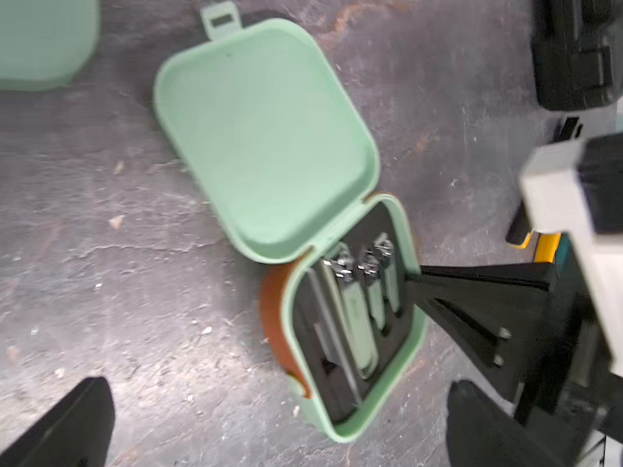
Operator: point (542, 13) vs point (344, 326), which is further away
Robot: point (542, 13)
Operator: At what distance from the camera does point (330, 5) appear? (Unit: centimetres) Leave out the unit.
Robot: 23.6
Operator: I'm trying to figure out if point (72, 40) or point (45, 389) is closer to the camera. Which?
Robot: point (72, 40)
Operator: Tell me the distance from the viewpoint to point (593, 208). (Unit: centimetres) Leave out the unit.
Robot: 16.9
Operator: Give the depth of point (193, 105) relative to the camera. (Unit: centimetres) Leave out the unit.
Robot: 18.9
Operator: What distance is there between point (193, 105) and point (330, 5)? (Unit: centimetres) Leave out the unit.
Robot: 11.5
